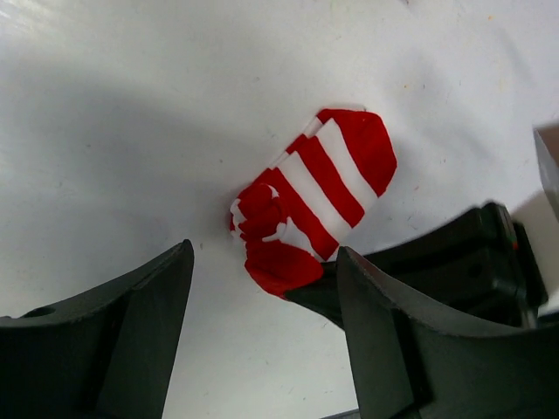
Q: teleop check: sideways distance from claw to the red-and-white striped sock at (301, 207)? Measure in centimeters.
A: right: 2.1 centimeters
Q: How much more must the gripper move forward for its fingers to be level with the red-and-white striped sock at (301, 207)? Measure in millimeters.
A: 66 millimeters
